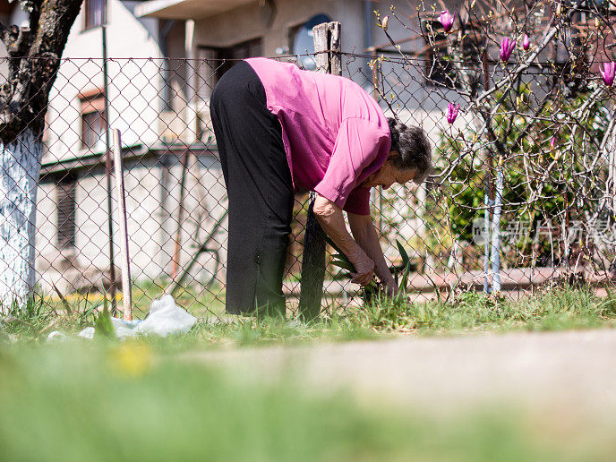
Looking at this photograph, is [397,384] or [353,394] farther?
[397,384]

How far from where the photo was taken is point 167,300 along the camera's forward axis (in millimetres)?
3150

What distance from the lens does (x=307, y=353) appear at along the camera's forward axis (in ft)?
4.82

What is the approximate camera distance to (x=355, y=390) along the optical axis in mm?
1237

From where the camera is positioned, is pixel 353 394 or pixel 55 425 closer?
pixel 55 425

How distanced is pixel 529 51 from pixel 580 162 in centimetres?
84

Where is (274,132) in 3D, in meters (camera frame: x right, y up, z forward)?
(-0.14, 0.42, 3.11)

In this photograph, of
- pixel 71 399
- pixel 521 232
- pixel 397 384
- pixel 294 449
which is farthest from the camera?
pixel 521 232

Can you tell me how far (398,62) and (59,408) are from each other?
3.50 meters

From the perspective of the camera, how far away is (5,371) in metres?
1.34

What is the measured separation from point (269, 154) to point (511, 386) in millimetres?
1883

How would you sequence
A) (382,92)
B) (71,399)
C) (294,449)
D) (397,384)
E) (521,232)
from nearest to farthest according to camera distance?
(294,449)
(71,399)
(397,384)
(382,92)
(521,232)

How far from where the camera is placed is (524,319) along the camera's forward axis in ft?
11.2

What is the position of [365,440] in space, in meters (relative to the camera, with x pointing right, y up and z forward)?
(0.09, -0.31, 1.08)

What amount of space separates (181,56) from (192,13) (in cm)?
80

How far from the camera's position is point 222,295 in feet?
28.5

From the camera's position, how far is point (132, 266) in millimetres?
12034

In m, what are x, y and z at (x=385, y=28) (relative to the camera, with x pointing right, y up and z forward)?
(0.44, 1.14, 4.05)

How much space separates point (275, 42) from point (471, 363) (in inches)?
436

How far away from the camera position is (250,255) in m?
3.12

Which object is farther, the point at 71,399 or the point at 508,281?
the point at 508,281

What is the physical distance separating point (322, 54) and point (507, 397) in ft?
10.4

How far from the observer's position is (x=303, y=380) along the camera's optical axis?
4.08 feet
